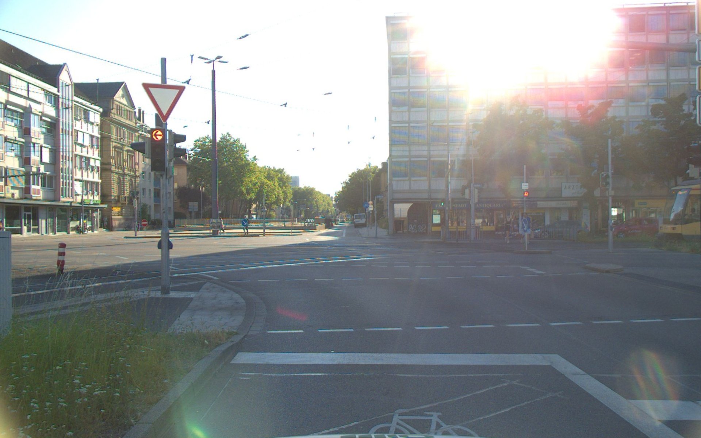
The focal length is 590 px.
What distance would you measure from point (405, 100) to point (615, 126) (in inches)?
723

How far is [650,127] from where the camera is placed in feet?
176

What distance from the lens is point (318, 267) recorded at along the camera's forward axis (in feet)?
59.4

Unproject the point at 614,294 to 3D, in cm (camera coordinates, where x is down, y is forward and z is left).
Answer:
(152, 1185, -519)

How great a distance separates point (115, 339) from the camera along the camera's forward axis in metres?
5.39

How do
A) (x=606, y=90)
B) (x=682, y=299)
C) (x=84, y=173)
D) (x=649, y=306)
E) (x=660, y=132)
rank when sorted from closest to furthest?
(x=649, y=306) < (x=682, y=299) < (x=660, y=132) < (x=606, y=90) < (x=84, y=173)

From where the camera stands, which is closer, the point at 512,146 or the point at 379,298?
the point at 379,298

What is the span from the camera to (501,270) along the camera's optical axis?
1694cm

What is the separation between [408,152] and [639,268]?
38795mm

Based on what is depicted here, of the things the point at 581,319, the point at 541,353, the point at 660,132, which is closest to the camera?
the point at 541,353

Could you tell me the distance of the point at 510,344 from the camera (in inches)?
284

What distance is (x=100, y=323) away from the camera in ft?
17.4

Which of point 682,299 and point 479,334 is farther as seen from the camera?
point 682,299

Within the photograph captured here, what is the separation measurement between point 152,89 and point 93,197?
74.7 m

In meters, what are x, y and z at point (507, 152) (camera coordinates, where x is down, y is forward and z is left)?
(-5.09, 50.28, -12.93)

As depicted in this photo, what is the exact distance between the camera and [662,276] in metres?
15.2

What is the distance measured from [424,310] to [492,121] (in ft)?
136

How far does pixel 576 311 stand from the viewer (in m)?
9.82

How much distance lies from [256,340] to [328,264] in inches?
460

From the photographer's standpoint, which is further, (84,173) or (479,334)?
(84,173)

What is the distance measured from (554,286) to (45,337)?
35.2 ft

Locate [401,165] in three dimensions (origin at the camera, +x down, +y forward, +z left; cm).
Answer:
(-445, 5529, -420)

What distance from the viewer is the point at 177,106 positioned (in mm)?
11754
